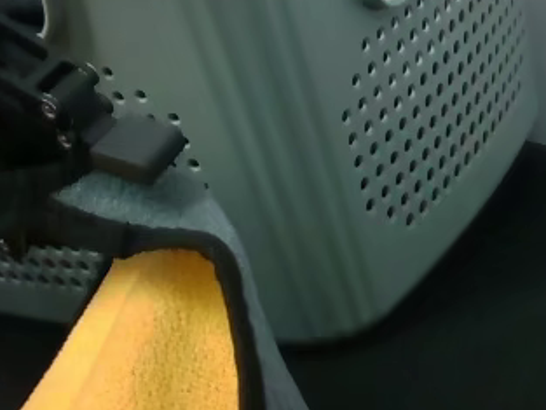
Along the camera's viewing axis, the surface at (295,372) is 43 cm out.
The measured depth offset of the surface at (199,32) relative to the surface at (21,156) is 6 cm.
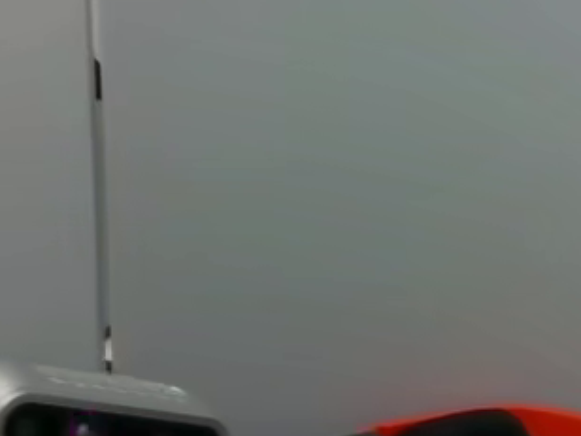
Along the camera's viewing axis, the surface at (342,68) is 72 cm out.
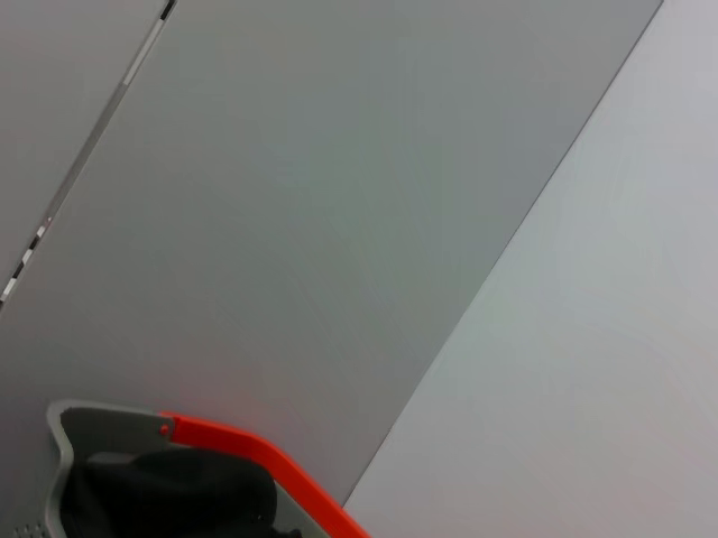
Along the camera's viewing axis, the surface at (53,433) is 45 cm out.
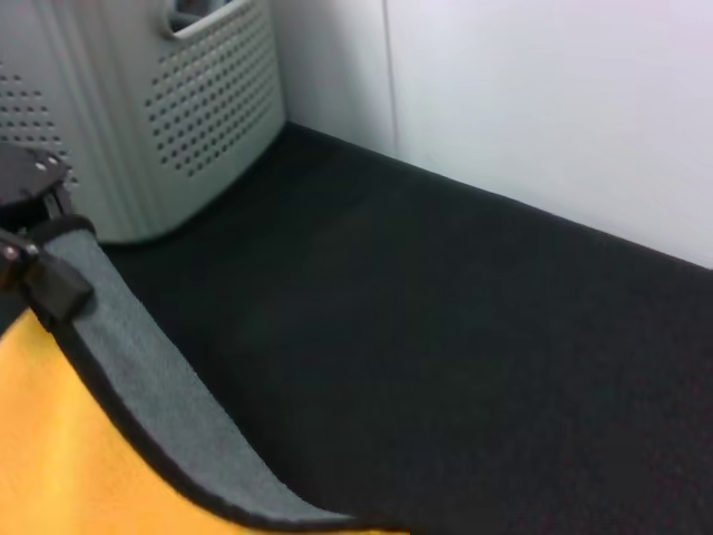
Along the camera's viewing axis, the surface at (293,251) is 47 cm out.
